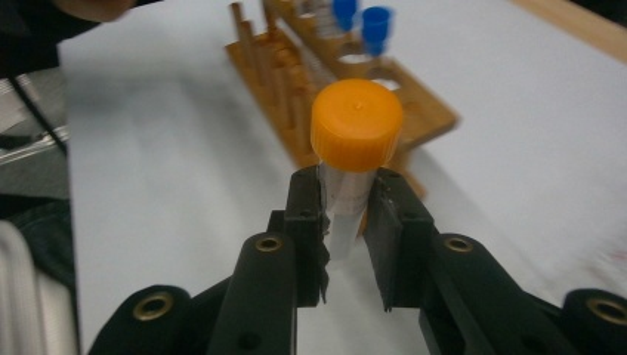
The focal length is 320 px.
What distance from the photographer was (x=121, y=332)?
53 millimetres

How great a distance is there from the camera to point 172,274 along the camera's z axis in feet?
0.690

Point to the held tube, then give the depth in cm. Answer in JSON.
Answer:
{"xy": [349, 200], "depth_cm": 8.3}

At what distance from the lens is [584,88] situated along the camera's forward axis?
29.5 cm

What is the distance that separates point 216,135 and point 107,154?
0.094 metres

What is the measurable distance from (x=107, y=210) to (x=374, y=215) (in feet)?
0.750

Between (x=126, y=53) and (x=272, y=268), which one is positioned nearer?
(x=272, y=268)

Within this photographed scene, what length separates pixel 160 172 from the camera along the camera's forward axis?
260 millimetres

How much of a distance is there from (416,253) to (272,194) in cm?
17.6

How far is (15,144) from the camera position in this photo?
1103mm

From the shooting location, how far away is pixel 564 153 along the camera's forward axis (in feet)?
0.832

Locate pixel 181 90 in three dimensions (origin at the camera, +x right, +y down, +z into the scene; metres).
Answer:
(-0.130, -0.085, 0.316)

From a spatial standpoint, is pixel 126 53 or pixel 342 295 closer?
pixel 342 295

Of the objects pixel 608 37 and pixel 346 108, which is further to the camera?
pixel 608 37

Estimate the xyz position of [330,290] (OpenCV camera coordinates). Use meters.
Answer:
(0.011, 0.071, 0.201)

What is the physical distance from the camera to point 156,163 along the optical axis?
0.265m

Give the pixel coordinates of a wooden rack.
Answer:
(296, 82)

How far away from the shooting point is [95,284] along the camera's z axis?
0.209 metres

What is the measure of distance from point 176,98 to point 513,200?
0.303 metres
